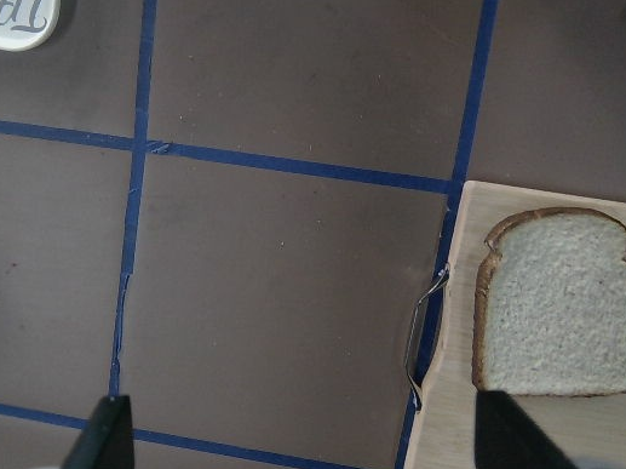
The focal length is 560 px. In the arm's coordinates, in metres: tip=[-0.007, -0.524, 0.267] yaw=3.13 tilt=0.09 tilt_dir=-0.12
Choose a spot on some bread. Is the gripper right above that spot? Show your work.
Bread: pixel (555, 280)
Spot straight below the gripper: (307, 241)
Offset right in the image ≈ 0.168 m
Offset up in the image ≈ -0.023 m
Image right, in the arm's axes = (cos(yaw), sin(yaw)) = (cos(3.13), sin(3.13)) = (-1.000, 0.012)
Image up, in the arm's axes = (-sin(yaw), cos(yaw)) = (-0.012, -1.000)
Move = offset right × image right + offset up × image up = 0.168 × (-1.000, 0.012) + (-0.023) × (-0.012, -1.000) = (-0.168, 0.025) m
Target = tip + move = (-0.007, -0.524) + (-0.168, 0.025) = (-0.175, -0.499) m
Length of the move = √((-0.168)² + 0.025²) = 0.170 m
Lined up (within 0.02 m)? 0.170 ≥ 0.02, so no
